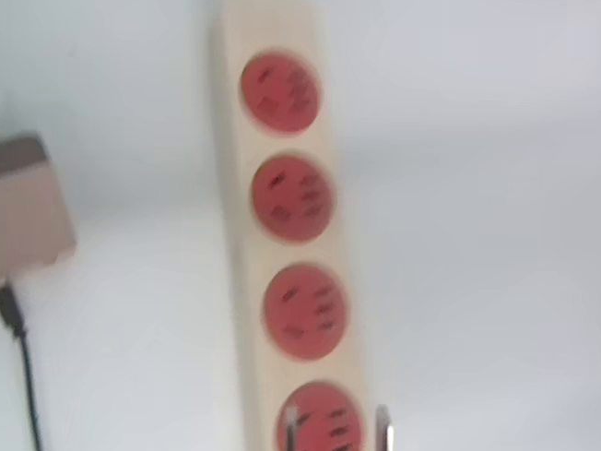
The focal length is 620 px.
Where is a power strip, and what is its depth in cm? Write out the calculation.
Location: (285, 218)
Endpoints: (230, 244), (342, 233)
Apparent size = √((342 − 230)² + (244 − 233)²) = 113 px
True size ≈ 4.8 cm
Distance = focal length × true size / apparent size = 620 × 4.8 / 113 = 26.3 cm
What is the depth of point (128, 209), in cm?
26.5
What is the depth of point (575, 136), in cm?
37.6
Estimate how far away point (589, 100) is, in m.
0.39
